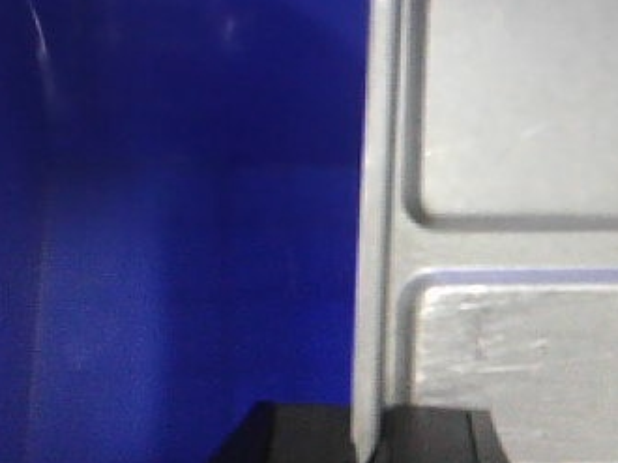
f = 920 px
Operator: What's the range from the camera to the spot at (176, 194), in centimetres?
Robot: 38.3 centimetres
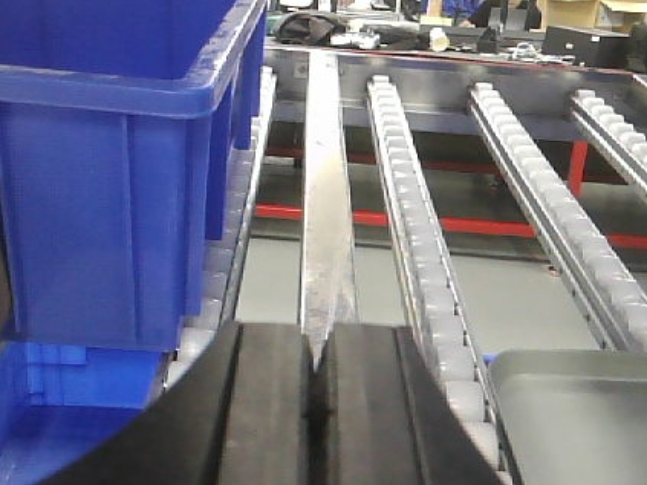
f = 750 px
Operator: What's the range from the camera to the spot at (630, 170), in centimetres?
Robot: 88.2 centimetres
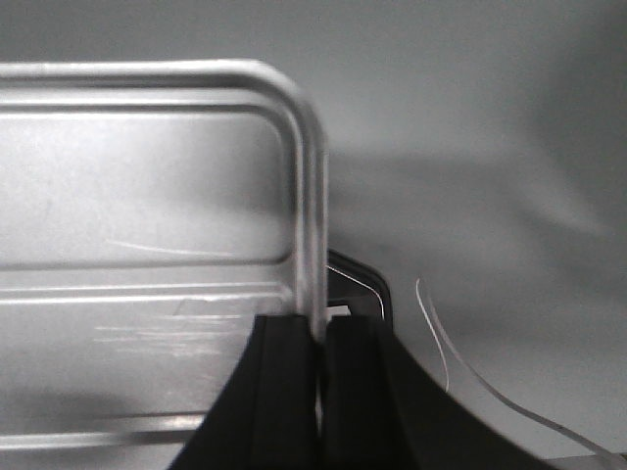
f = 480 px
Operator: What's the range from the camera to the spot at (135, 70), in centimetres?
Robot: 11.5 centimetres
